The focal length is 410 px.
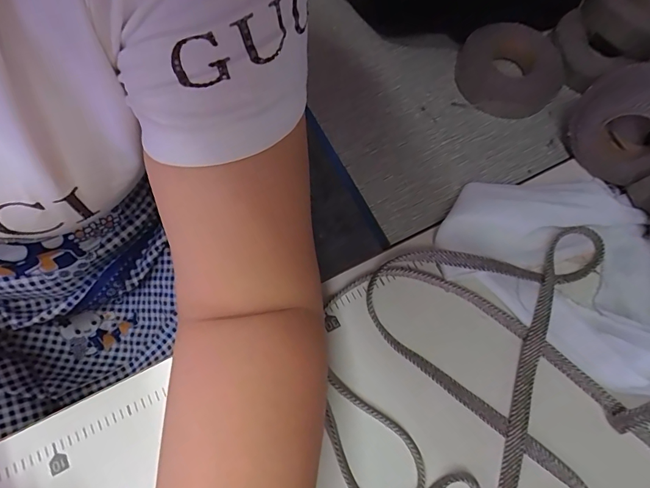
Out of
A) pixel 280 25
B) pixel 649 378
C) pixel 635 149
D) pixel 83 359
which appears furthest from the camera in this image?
pixel 83 359

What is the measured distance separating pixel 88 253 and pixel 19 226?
0.474 feet

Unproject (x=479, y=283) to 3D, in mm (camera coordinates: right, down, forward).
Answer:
(116, 29, 311)

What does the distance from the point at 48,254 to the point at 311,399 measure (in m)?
0.31

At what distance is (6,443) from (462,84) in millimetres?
455

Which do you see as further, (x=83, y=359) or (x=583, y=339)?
(x=83, y=359)

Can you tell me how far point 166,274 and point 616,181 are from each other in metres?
0.44

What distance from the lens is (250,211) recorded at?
0.21 m

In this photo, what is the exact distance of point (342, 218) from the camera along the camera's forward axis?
0.38 metres

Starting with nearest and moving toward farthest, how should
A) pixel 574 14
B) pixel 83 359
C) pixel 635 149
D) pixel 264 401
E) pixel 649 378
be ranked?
1. pixel 264 401
2. pixel 649 378
3. pixel 635 149
4. pixel 574 14
5. pixel 83 359

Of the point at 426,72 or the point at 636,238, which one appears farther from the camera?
the point at 426,72

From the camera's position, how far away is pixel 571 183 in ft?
1.10

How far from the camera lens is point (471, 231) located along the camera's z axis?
32.7cm

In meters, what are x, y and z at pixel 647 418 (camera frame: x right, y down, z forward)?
(0.206, 0.111, 0.264)

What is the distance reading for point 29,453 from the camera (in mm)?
271

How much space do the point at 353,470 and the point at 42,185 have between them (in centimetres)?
25.8

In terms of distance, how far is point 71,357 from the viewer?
1.455 ft

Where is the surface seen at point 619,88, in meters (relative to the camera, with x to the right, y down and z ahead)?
(0.251, -0.132, 0.354)

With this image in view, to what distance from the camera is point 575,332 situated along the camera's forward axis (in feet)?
0.98

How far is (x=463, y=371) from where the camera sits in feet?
0.97

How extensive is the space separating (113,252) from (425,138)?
13.09 inches

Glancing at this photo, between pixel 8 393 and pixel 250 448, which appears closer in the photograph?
pixel 250 448

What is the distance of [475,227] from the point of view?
1.078ft
